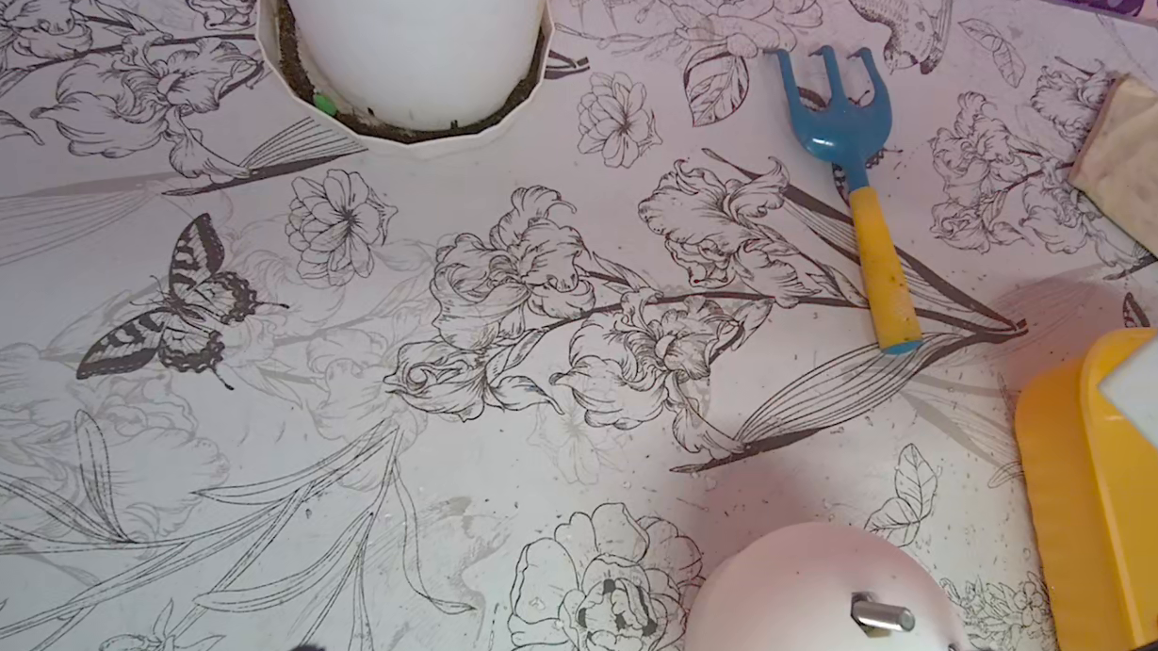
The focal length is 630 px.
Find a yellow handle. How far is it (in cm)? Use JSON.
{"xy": [888, 297], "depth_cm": 39.2}
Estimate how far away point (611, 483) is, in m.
0.341
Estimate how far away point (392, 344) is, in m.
0.335
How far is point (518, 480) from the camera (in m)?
0.331
